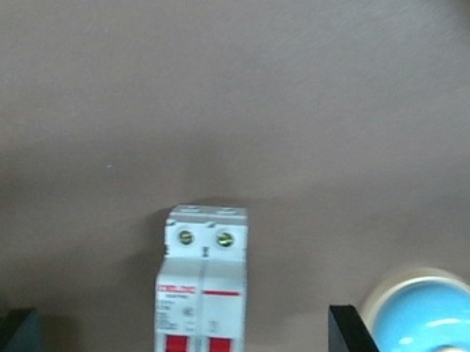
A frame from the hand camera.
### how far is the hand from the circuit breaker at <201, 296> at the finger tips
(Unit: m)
0.049

